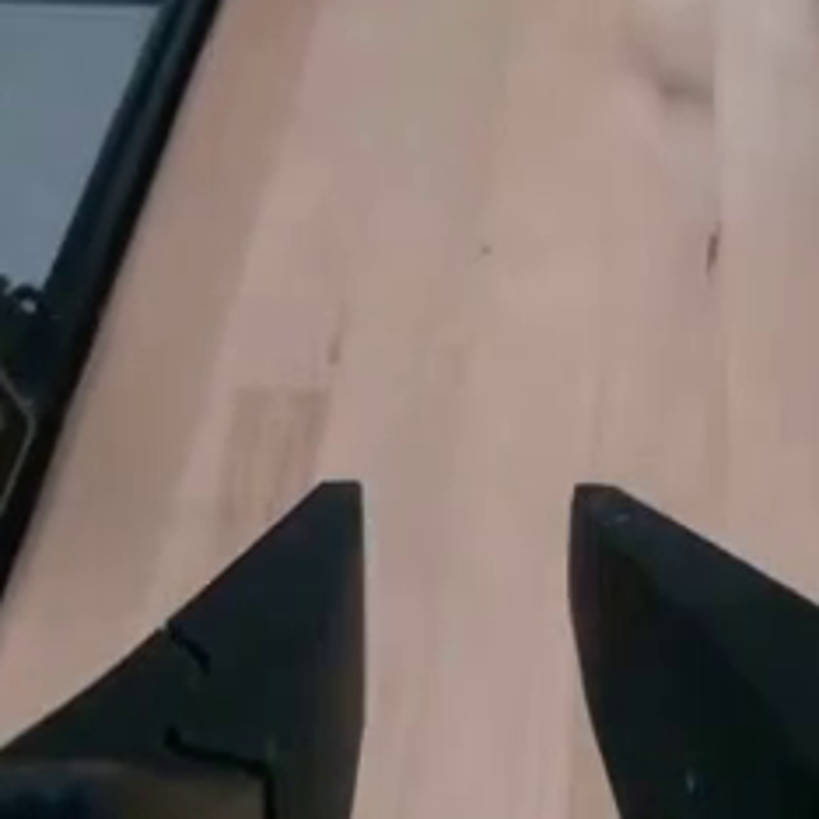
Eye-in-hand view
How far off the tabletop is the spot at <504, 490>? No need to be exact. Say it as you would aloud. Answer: Zero inches.
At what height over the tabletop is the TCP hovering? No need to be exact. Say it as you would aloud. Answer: Ten inches.
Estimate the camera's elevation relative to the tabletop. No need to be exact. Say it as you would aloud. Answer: Fourteen inches.
